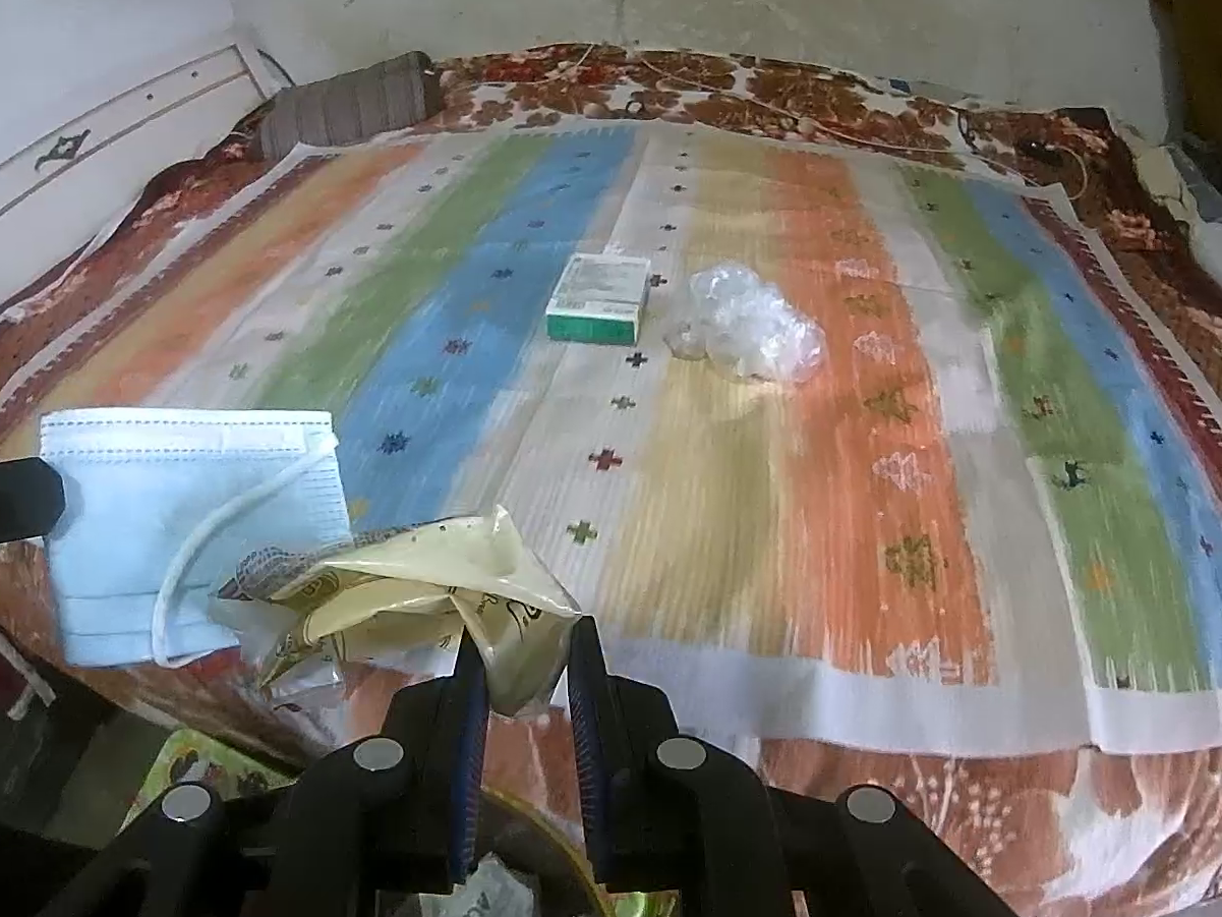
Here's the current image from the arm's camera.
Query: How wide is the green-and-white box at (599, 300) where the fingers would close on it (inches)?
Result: About 2.8 in
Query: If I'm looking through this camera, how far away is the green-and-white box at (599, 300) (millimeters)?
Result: About 463 mm
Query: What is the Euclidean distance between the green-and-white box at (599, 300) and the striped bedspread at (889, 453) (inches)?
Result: About 9.5 in
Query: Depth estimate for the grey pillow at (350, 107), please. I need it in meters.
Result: About 1.039 m
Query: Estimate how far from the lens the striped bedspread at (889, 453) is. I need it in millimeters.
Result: About 357 mm
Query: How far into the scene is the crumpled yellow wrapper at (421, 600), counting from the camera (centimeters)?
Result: About 11.4 cm
